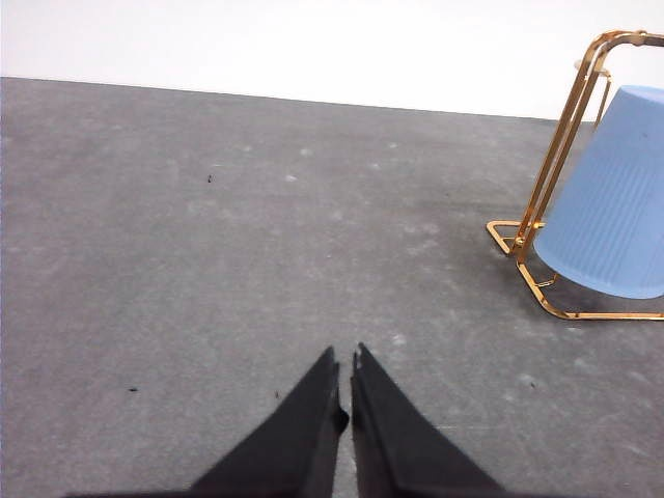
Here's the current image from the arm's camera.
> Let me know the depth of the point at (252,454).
7.7cm
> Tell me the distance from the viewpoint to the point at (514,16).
65.7cm
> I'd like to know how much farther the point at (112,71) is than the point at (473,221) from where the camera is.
22.0cm
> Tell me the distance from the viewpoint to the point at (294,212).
41.4cm
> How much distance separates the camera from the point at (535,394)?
26.9cm
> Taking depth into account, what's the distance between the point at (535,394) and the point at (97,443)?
22.7cm
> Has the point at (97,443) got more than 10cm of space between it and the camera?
yes
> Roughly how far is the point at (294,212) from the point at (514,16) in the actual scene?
47.0cm
